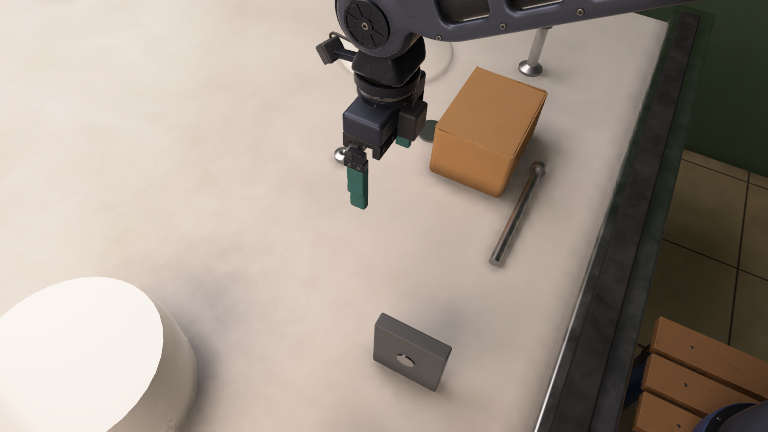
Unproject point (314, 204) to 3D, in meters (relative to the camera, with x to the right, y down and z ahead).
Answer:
(-0.136, -0.023, 0.998)

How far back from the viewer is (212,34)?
4.340ft

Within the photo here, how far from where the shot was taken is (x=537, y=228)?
3.224 feet

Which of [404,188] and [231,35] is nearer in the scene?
[404,188]

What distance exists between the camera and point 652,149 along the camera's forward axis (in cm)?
105.3

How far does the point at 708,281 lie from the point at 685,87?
1013 millimetres

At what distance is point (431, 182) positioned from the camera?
3.424 feet

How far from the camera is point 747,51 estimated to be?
1.92 m

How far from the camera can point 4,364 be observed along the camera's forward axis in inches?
25.50

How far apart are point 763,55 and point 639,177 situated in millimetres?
1382

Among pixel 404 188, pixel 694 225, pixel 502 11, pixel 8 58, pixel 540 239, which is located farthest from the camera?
pixel 694 225

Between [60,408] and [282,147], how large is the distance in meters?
0.63

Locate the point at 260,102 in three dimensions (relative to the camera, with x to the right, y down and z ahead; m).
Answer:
(-0.284, -0.261, 1.171)

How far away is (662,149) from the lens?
1055 millimetres

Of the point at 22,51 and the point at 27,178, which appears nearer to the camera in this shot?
the point at 27,178

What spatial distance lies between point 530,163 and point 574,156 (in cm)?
10.3

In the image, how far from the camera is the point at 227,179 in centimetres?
102.9

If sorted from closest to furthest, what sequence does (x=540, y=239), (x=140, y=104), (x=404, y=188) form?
(x=540, y=239), (x=404, y=188), (x=140, y=104)

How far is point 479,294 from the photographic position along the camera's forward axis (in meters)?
0.89

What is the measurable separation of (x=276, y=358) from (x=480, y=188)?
508mm

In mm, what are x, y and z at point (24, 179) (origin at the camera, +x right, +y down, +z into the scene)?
(-713, -72, 1010)

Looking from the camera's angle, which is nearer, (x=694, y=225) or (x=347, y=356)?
(x=347, y=356)

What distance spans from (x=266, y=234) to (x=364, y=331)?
0.877ft
